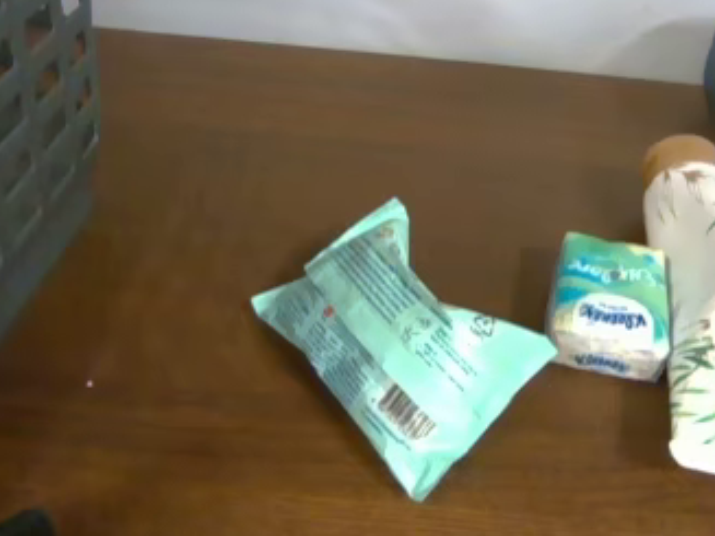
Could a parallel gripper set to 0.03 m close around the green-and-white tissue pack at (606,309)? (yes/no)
No
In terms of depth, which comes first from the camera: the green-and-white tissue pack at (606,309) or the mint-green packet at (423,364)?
The mint-green packet
